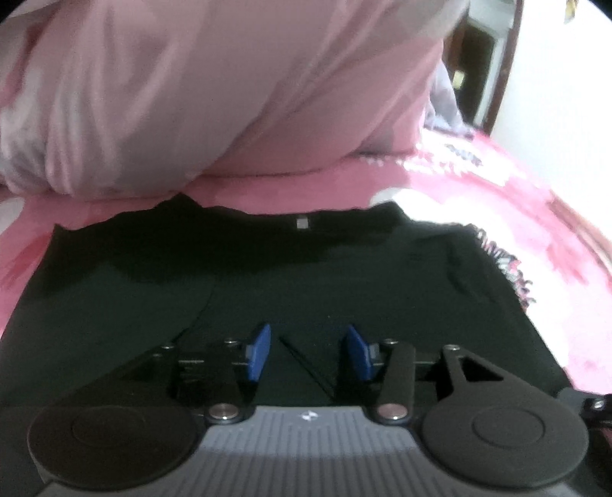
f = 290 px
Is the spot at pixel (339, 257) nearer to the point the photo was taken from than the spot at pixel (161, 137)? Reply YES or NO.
NO

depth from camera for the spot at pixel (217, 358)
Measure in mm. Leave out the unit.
90

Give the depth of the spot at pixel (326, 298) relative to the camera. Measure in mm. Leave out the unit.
179

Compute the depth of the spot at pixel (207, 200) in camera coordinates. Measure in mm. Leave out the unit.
244

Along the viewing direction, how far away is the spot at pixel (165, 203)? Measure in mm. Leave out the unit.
230

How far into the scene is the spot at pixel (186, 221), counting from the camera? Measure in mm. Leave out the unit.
218

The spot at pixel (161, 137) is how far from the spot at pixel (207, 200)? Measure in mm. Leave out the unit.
87

